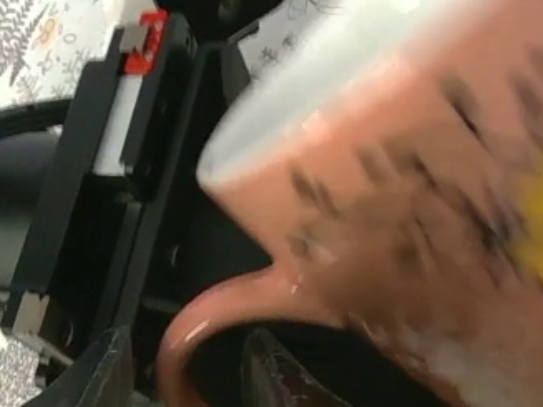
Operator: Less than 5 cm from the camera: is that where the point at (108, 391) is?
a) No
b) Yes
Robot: a)
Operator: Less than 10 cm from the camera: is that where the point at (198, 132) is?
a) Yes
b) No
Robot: b)
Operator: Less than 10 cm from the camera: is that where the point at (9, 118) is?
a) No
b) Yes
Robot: a)
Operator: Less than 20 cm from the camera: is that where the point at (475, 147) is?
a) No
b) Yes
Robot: b)
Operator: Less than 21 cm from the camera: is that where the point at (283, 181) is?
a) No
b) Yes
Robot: b)
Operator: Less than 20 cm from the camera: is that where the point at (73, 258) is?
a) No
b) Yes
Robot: b)
